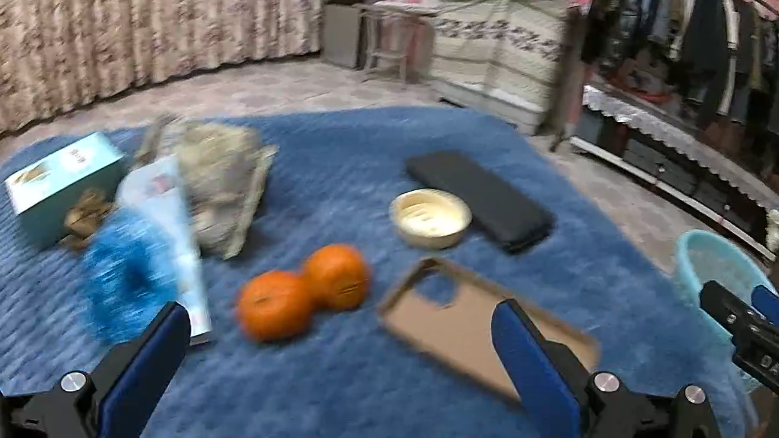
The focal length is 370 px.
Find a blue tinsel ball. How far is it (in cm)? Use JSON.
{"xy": [127, 279], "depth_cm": 18.5}
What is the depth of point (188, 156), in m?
0.271
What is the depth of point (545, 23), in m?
1.603
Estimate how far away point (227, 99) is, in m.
2.048
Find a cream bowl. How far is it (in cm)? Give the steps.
Location: (429, 216)
Endpoints: (390, 209), (467, 227)
Apparent span = √((467 - 390)² + (227 - 209)²) = 79 px
Physical span ≈ 6.5 cm
Depth = focal length × physical span / apparent span = 370 × 6.5 / 79 = 30.4 cm
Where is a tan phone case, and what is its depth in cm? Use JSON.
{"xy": [459, 330], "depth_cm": 21.9}
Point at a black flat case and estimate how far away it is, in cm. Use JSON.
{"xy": [483, 198], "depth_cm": 32.5}
